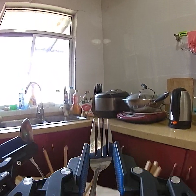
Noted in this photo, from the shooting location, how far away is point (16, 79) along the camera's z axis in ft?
3.99

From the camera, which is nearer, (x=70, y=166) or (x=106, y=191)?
(x=70, y=166)

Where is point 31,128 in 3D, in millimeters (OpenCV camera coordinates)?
(-94, 40, 153)

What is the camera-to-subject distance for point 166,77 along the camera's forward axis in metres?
1.03

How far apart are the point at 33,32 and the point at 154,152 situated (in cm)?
175.4

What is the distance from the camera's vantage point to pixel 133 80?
1359mm

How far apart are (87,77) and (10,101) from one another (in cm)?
99.8

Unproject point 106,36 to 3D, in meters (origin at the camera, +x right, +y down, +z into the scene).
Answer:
(0.122, -0.933, 1.741)

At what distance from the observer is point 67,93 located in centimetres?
138.5

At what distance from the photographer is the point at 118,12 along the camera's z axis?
152.3cm

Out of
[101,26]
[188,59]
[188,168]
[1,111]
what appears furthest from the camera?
[101,26]

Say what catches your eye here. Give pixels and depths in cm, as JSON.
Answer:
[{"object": "steel fork", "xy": [100, 162], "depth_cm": 10.1}]

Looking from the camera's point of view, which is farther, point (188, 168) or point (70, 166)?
point (188, 168)

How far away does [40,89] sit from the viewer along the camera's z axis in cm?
111.9

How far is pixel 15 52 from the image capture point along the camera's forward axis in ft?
3.99

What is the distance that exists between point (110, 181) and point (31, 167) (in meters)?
0.59

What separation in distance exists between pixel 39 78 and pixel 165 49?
1.40 metres

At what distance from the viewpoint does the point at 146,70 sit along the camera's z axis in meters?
1.21
